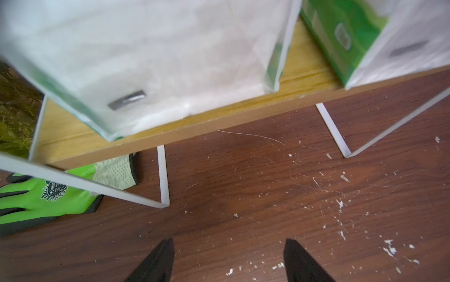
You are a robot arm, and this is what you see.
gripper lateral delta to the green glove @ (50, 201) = 0.252 m left
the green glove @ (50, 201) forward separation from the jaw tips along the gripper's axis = 0.111 m
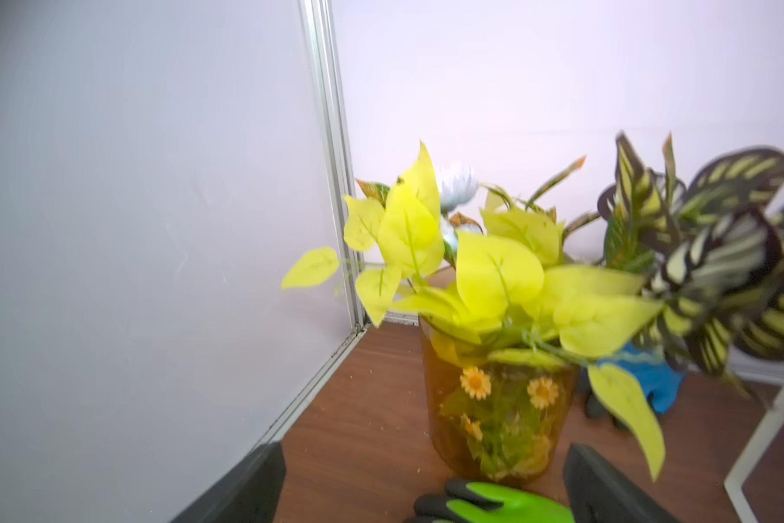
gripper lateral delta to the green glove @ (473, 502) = 0.052 m right
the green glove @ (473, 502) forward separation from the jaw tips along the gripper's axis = 0.091 m
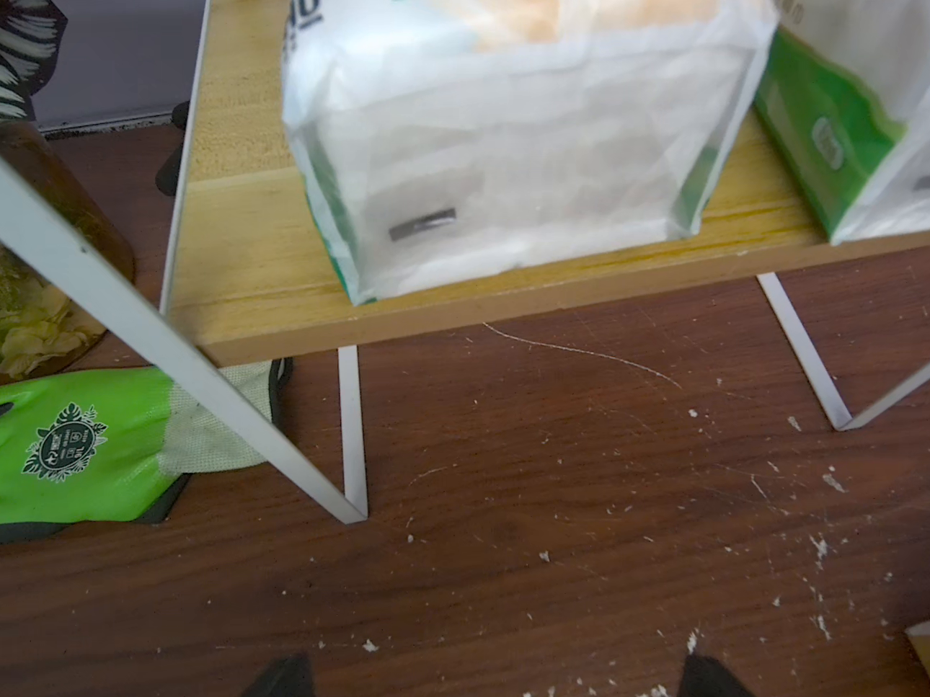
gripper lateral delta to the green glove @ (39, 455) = 0.244 m left
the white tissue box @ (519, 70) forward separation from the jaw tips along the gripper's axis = 0.035 m
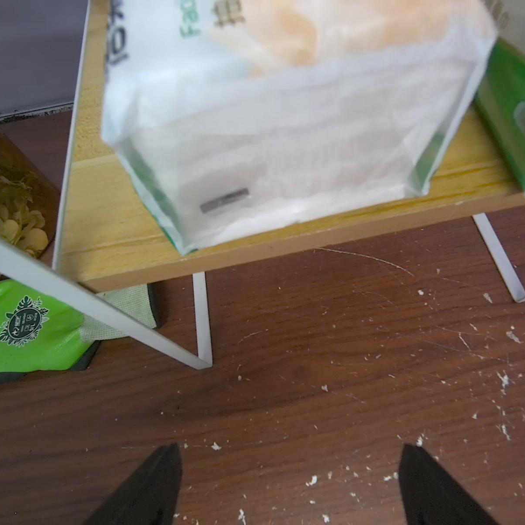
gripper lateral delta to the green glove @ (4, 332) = 0.244 m left
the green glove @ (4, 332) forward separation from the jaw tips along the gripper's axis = 0.149 m
